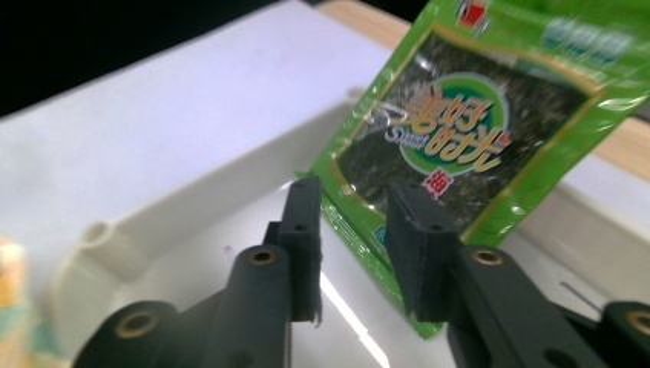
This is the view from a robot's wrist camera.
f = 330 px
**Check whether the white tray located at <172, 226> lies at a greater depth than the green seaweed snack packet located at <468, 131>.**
Yes

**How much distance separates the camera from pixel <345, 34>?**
Around 0.34 m

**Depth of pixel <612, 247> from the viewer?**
Around 0.13 m

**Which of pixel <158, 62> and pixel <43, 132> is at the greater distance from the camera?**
Pixel <158, 62>

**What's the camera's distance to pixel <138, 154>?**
Around 0.27 m

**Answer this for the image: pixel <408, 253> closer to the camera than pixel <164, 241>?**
Yes

